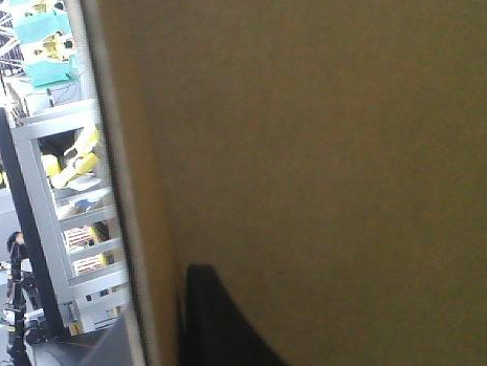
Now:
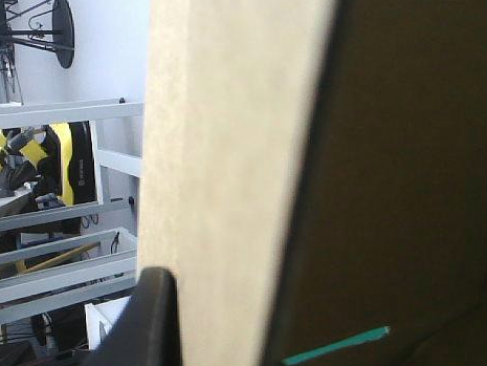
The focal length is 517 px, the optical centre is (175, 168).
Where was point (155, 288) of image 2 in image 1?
on the gripper
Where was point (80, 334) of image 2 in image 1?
hidden
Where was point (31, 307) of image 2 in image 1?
hidden
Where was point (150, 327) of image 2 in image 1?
on the gripper
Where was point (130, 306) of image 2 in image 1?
on the gripper
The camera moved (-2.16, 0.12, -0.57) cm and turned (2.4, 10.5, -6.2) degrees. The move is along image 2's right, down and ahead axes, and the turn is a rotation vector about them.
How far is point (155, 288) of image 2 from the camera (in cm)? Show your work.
Same point in image 1: it moves with the camera, so can't triangulate
Estimated depth: about 10.3 cm
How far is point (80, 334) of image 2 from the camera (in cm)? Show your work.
Same point in image 1: hidden, so can't triangulate
Estimated depth: about 214.1 cm
